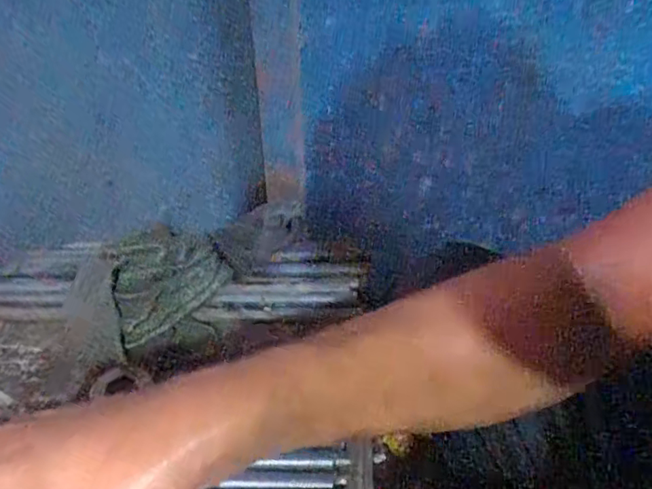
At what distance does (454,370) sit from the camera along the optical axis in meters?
0.263

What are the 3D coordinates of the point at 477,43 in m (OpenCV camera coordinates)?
(0.063, -0.084, 0.223)

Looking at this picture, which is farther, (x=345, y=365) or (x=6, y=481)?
(x=345, y=365)

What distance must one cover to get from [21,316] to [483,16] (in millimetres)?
426

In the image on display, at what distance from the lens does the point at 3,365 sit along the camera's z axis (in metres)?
0.417

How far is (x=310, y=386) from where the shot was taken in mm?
230

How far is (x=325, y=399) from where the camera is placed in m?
0.238

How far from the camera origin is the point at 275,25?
0.311 meters

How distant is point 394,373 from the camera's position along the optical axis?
25.2cm

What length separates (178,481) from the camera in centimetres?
19.6

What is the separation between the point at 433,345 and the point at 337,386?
0.053 m

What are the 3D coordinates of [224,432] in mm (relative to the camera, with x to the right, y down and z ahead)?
(-39, 72, 205)

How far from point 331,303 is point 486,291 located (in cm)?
17.1

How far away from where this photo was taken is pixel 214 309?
425 millimetres

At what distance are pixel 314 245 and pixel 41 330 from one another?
0.239 metres

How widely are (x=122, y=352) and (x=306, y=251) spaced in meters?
0.171

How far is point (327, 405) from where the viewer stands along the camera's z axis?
23.9cm

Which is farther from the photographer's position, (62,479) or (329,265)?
(329,265)

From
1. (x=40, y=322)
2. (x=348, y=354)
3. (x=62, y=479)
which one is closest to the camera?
(x=62, y=479)

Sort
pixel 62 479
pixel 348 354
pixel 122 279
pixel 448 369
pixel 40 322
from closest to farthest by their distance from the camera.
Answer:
pixel 62 479
pixel 348 354
pixel 448 369
pixel 122 279
pixel 40 322

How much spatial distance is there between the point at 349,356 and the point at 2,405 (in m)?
0.296

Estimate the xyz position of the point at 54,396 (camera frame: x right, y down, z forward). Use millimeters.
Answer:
(-198, 111, 391)

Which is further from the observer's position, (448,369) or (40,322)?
(40,322)
